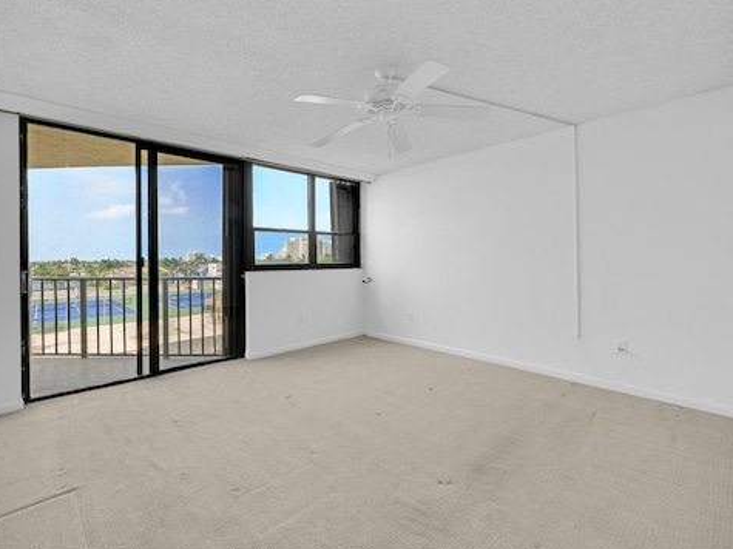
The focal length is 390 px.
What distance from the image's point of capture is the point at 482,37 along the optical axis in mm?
2112

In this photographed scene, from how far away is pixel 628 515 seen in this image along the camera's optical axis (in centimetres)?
185

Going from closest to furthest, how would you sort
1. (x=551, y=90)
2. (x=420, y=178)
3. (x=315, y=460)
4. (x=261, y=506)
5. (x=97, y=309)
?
(x=261, y=506), (x=315, y=460), (x=551, y=90), (x=97, y=309), (x=420, y=178)

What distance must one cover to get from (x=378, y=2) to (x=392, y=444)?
247cm

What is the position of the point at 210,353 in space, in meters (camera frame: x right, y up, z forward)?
(-1.77, -0.89, 4.48)

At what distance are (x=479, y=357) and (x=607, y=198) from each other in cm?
208

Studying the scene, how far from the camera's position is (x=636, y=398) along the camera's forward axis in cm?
330

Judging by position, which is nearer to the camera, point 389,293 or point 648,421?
point 648,421

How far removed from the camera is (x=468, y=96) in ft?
9.50

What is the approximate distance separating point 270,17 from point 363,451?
2472mm

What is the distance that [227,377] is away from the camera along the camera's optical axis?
3.87m

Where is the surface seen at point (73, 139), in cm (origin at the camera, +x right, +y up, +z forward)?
(-259, 120, 338)

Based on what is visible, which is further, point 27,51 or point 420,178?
point 420,178

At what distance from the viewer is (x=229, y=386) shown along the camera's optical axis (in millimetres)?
3604

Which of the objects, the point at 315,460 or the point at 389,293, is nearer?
the point at 315,460

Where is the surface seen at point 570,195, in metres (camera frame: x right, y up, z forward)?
(1.93, 0.76, 3.70)

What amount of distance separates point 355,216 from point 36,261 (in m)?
3.76

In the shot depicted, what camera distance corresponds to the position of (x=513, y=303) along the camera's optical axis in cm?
418

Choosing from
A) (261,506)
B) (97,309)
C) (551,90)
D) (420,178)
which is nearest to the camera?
(261,506)

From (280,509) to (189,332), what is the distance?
301 centimetres

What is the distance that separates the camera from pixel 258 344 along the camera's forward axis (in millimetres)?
4629

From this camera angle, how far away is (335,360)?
4.49 m

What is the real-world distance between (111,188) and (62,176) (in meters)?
0.37
